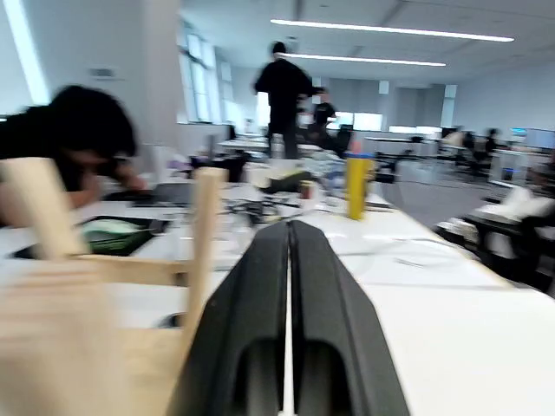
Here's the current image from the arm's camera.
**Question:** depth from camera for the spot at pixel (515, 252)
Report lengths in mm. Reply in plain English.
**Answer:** The spot at pixel (515, 252) appears at a camera distance of 1206 mm.

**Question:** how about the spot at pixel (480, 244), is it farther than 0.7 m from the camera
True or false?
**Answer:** true

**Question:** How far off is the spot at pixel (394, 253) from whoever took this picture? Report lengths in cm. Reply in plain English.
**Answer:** The distance between the lens and the spot at pixel (394, 253) is 63.1 cm.

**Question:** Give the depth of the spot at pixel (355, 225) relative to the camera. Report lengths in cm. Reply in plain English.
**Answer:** The distance from the camera to the spot at pixel (355, 225) is 81.1 cm.

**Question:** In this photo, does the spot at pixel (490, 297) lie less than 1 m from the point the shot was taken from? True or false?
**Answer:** true

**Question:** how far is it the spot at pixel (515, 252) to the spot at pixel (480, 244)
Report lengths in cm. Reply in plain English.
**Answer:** The distance separating the spot at pixel (515, 252) and the spot at pixel (480, 244) is roughly 14.9 cm.

